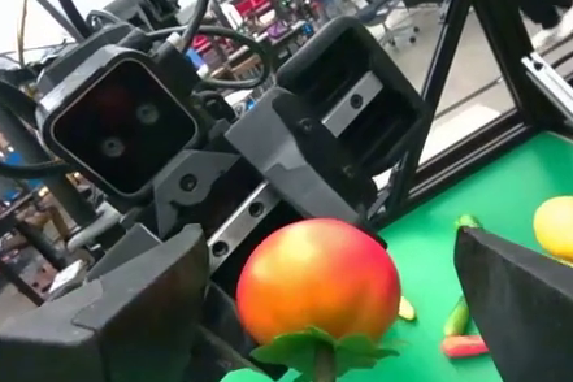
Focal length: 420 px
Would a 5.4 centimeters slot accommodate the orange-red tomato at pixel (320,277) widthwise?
Yes

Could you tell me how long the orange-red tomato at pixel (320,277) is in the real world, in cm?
3.4

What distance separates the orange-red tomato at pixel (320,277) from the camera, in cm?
8.1

